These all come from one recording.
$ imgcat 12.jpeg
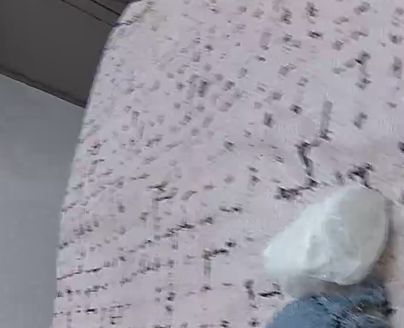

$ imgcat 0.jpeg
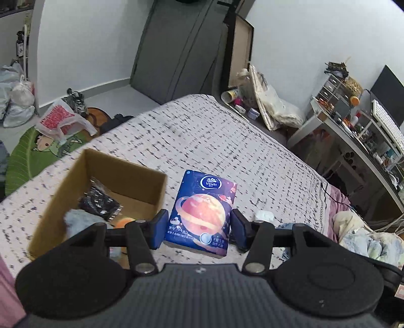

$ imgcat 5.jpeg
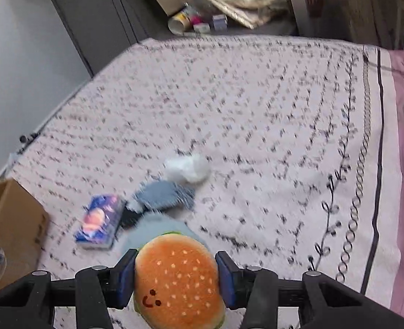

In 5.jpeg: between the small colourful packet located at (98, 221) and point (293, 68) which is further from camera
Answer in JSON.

{"result": "point (293, 68)"}

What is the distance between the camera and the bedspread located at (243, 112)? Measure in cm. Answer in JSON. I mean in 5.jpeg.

{"result_cm": 42.3}

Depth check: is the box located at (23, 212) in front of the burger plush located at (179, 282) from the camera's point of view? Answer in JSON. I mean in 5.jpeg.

{"result": false}

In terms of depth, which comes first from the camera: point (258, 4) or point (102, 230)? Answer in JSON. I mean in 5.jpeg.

{"result": "point (102, 230)"}

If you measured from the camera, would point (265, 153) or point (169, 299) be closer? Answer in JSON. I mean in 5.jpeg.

{"result": "point (169, 299)"}

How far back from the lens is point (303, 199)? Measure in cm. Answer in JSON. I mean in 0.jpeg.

{"result_cm": 53.5}

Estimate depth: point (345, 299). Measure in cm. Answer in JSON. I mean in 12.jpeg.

{"result_cm": 15.4}

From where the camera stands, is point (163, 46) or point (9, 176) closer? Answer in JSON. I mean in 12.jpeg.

{"result": "point (163, 46)"}

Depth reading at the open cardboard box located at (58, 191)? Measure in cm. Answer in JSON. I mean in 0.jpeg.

{"result_cm": 21.1}

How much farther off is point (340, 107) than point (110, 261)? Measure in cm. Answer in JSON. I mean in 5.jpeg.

{"result_cm": 8.3}

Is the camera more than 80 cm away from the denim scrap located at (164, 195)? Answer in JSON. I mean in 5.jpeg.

{"result": false}

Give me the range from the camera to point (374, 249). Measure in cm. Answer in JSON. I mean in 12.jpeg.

{"result_cm": 15.2}

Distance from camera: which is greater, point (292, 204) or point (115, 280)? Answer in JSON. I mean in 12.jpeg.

{"result": "point (115, 280)"}

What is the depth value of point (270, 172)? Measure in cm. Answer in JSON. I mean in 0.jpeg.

{"result_cm": 57.6}

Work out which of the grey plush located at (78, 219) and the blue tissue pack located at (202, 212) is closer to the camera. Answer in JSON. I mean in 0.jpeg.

{"result": "blue tissue pack"}

